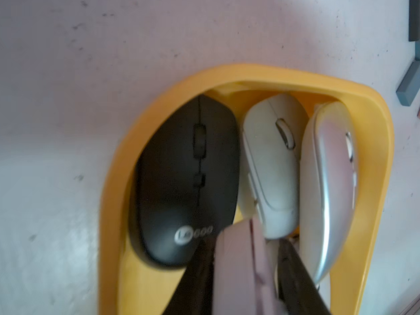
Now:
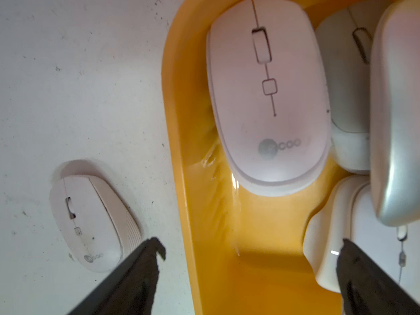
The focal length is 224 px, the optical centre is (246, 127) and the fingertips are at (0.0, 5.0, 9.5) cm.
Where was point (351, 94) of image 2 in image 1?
[280, 178]
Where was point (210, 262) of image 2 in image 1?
out of view
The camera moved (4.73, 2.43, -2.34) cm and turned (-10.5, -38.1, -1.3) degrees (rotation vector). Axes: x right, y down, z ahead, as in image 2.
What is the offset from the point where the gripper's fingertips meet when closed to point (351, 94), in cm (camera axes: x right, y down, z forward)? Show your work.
Same point in image 1: (280, 178)
Lens distortion: small
Without the rotation = (280, 178) rotated by (10.5, 38.1, 1.3) degrees = (478, 150)
Parallax in x = 478 − 351 = 127 px
Pixels from centre = 478 − 246 = 232 px
Depth = (focal length × move right − pixels from centre × move ahead) ÷ parallax = (224 × 4.73 − 232 × (-2.34)) ÷ 127 = (1059.52 − (-542.88)) ÷ 127 = 1602.4 ÷ 127 = 12.6 cm
Right of the camera = (x − centre x) × depth ÷ focal length = (351 − 246) × 12.6 ÷ 224 = 5.9 cm
Down from the camera = (y − centre y) × depth ÷ focal length = (94 − 127) × 12.6 ÷ 224 = -1.9 cm
From the fingertips = (right, down, depth) − fingertips = (5.9, -1.9, 12.6) − (0.0, 5.0, 9.5) = (5.9, -6.9, 3.1) cm
Between the fingers? no
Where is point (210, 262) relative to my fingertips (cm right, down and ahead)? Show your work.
Same point in image 1: out of view, so can't triangulate
Estimated depth ≈ 16.3 cm
Right of the camera ≈ -2.6 cm
Down from the camera ≈ 9.2 cm
From the fingertips = (right, down, depth) − fingertips = (-2.6, 9.2, 16.3) − (0.0, 5.0, 9.5) = (-2.6, 4.2, 6.8) cm
Between the fingers? no
